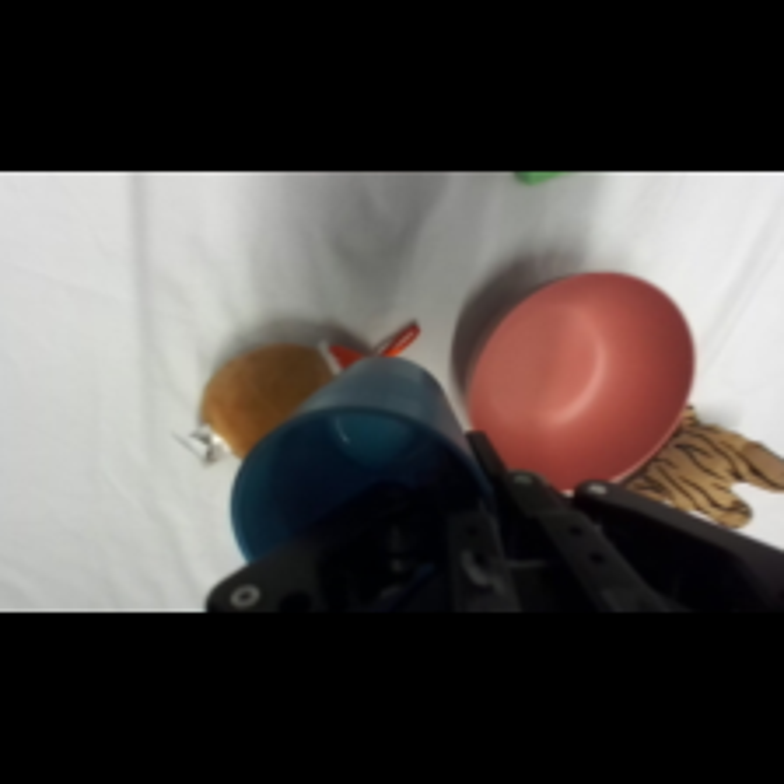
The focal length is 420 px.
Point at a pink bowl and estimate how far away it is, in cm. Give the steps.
Pixel: (589, 376)
Opposite edges: (515, 310), (653, 449)
Size in the image = sqrt((653 - 515)**2 + (449 - 310)**2) = 196 px
Real size ~ 16.4 cm
Distance = focal length * real size / size in the image = 420 * 16.4 / 196 = 35.1 cm
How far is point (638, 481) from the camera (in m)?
0.410
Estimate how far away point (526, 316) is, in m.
0.347
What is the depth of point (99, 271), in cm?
30.7
